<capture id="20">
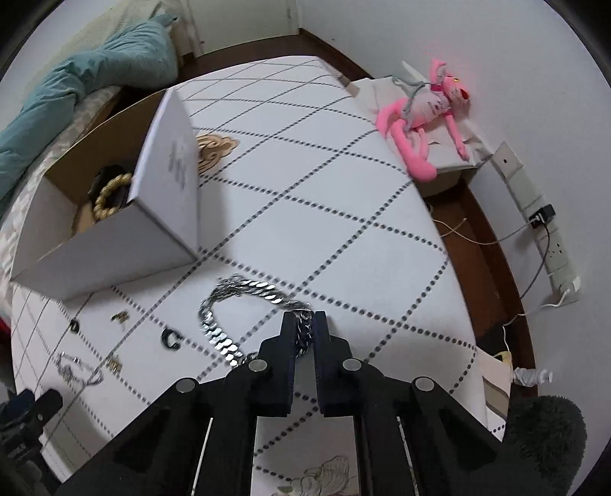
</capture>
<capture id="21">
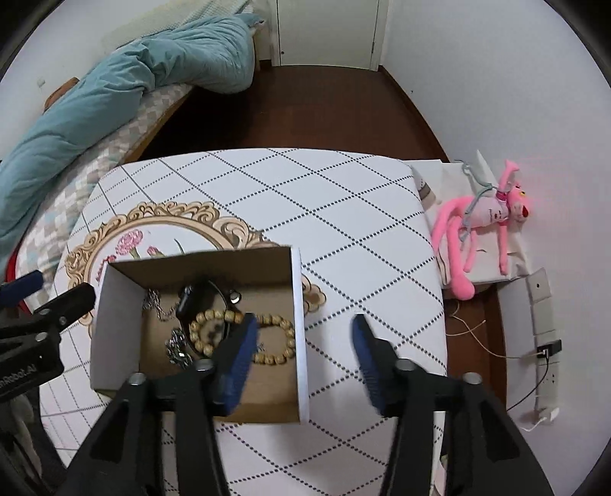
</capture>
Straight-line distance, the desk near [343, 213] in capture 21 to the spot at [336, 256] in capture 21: 56 mm.
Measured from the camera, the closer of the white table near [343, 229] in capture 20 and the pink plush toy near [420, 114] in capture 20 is the white table.
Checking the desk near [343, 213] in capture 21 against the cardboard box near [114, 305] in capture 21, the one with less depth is the cardboard box.
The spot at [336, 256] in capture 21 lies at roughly 241 mm from the camera.
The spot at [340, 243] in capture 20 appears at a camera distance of 145 mm.
